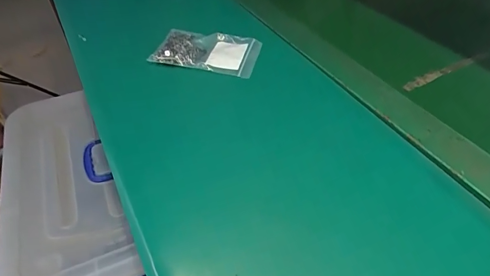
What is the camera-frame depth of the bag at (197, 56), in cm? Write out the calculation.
Edge pixels: (161, 43), (257, 60)
Physical size parallel to the image plane ≈ 14.5 cm
Size in the image = √((257 - 161)² + (60 - 43)²) = 97 px
Focal length ≈ 370 px
Distance = focal length · physical size / size in the image = 370 · 14.5 / 97 = 55.3 cm
